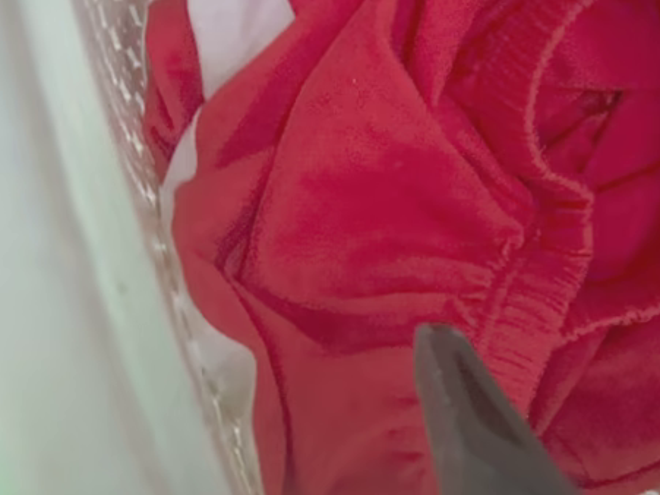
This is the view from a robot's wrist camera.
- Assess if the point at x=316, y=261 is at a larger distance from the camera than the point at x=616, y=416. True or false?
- False.
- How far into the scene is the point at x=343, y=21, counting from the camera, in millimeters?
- 183 mm.
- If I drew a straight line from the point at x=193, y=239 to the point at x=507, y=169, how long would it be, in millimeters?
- 79 mm.
